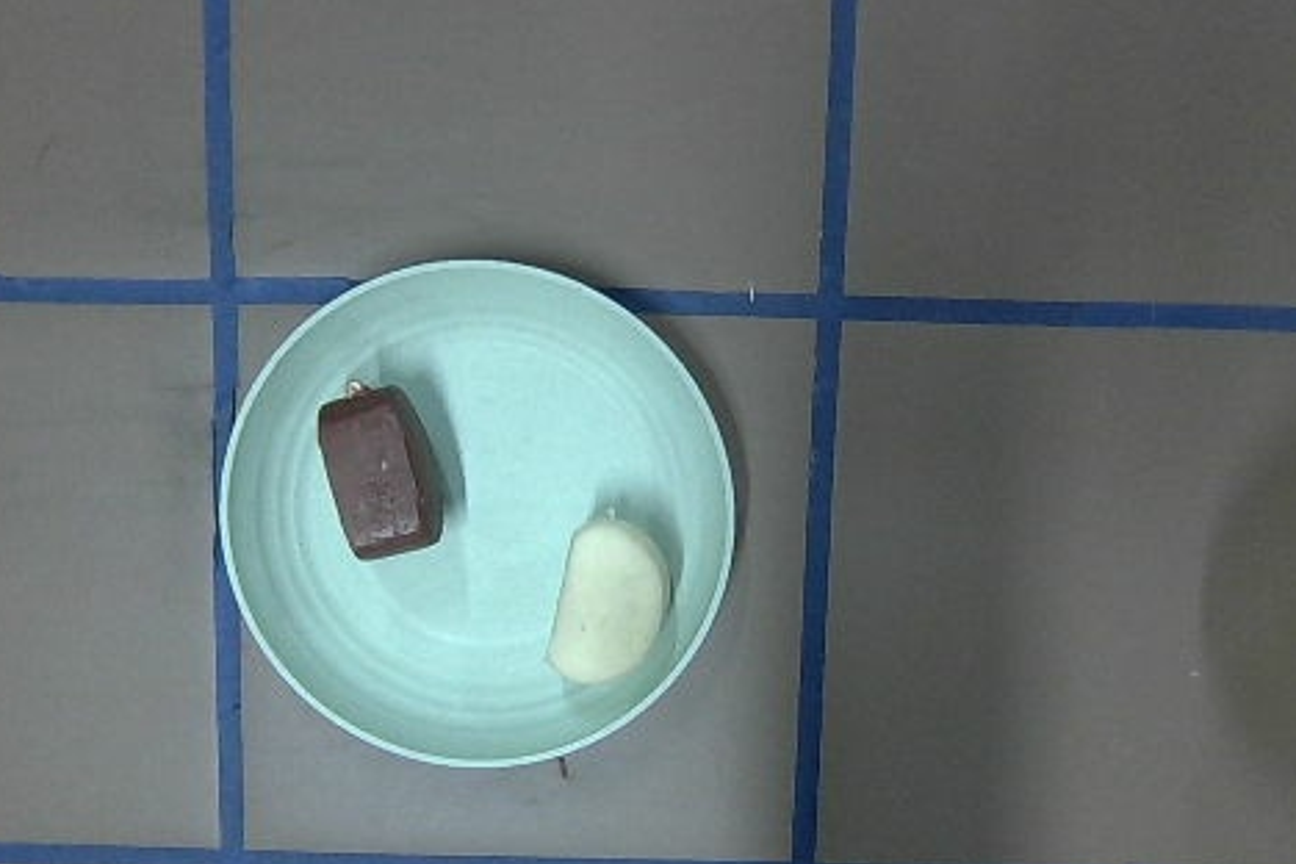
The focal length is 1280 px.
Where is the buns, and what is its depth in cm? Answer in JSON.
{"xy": [380, 469], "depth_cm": 47.6}
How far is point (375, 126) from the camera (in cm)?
50.3
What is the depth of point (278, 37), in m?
0.498
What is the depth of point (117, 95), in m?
0.500
